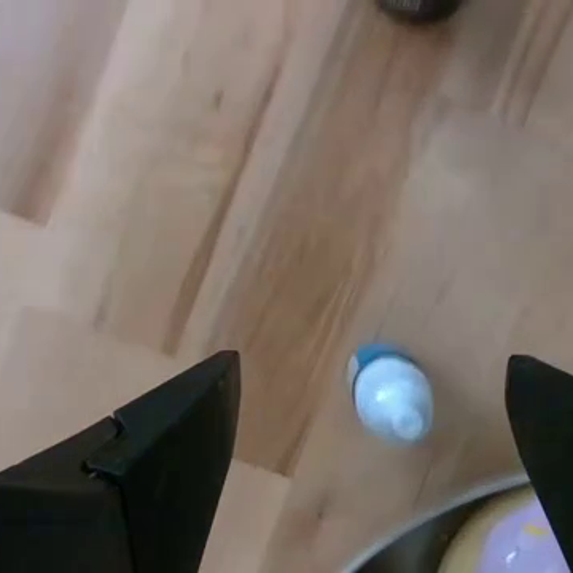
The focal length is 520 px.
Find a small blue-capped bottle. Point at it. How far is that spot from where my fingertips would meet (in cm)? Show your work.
Where the fingertips would meet: at (384, 381), depth ≈ 11.0 cm
Small blue-capped bottle: at (390, 389), depth ≈ 11.0 cm
Forward = object depth − fingertip depth = 11.0 − 11.0 = 0.0 cm
Right of the fingertips ≈ 0.1 cm
Down from the fingertips ≈ 0.2 cm
Distance = √(forward² + right² + down²) = √(0.0² + 0.1² + 0.2²) = 0.2 cm
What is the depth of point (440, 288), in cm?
14.8
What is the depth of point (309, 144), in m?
0.146
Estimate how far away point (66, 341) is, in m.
0.146
